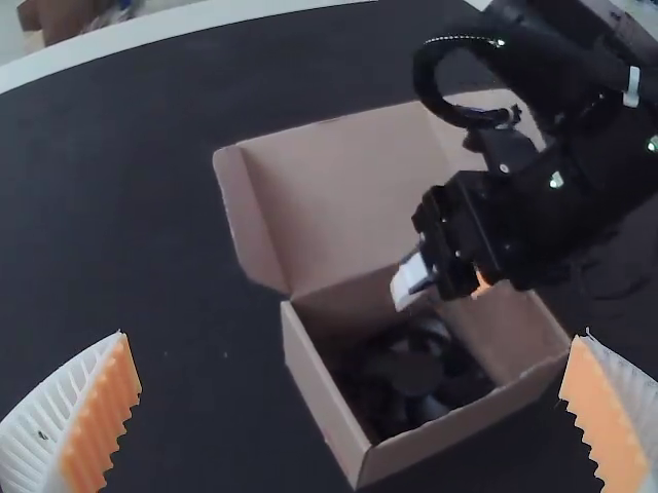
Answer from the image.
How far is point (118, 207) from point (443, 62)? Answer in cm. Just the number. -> 52.9
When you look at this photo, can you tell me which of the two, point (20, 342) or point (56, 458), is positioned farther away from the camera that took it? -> point (20, 342)
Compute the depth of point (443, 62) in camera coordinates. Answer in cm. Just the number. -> 82.0
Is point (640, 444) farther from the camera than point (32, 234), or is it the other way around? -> point (32, 234)
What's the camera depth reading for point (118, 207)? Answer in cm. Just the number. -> 56.6
